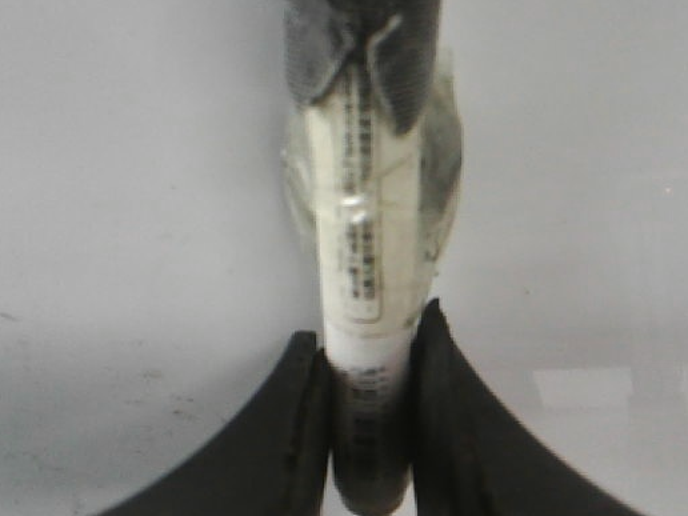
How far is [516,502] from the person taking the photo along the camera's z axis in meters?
0.07

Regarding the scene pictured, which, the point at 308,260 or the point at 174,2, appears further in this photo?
the point at 308,260

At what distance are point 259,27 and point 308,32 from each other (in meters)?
0.02

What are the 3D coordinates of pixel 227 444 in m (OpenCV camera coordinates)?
(-0.014, 0.022, 0.081)

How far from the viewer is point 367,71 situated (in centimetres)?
8.1

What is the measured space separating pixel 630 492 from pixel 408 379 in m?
0.07

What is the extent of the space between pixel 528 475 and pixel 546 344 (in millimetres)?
57

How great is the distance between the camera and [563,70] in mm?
102

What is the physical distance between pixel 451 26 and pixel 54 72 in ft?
0.20

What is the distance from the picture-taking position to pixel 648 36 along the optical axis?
0.10 m

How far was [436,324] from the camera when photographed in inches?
4.41

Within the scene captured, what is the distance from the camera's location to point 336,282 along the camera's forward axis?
3.87 inches

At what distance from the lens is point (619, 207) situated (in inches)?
4.45

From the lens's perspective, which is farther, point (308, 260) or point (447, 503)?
point (308, 260)

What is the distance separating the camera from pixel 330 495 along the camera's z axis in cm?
14.1

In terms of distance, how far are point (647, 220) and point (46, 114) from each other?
0.337ft

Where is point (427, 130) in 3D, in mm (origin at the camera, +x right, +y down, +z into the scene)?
(13, -19, 98)

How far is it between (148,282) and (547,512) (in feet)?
0.26

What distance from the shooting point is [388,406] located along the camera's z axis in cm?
10.7

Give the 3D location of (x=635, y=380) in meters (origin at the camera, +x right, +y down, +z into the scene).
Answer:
(0.059, 0.025, 0.131)

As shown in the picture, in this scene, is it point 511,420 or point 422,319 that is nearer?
point 511,420
